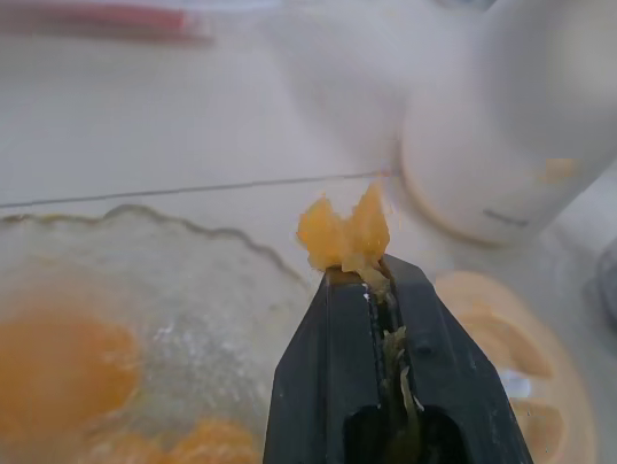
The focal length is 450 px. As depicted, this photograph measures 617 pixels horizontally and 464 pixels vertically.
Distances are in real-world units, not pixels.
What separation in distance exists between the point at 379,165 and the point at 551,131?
12.6 cm

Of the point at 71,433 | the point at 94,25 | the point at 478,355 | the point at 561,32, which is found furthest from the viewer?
the point at 94,25

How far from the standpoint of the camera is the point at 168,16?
12.55 inches

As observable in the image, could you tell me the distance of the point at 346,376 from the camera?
6.2 centimetres

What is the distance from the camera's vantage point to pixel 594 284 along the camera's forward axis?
1.198 feet

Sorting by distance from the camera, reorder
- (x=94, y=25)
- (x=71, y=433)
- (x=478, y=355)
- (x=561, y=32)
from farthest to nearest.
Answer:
(x=94, y=25)
(x=561, y=32)
(x=71, y=433)
(x=478, y=355)

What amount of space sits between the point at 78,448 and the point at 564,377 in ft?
0.847

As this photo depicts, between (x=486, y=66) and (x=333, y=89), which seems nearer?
(x=486, y=66)

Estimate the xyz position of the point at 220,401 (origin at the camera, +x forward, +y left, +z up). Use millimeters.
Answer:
(191, 37, -71)

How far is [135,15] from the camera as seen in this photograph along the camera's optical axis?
0.305 m

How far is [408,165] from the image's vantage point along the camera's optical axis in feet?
1.044

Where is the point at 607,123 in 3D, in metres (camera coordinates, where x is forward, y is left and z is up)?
(0.253, -0.172, 0.063)

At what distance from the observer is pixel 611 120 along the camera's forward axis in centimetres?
25.2

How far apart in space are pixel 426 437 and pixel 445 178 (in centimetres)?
25.8

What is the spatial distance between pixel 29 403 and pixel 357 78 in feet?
1.123

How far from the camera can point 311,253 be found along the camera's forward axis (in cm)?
9.5

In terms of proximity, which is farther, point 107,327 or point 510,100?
point 510,100

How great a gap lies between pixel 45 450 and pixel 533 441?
8.83 inches

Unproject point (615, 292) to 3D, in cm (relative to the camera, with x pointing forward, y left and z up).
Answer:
(34.6, -24.1, -4.7)

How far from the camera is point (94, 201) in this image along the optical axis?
0.762 feet

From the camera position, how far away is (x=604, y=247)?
40.1 centimetres

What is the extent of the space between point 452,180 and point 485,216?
0.036 metres

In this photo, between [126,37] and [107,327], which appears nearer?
[107,327]
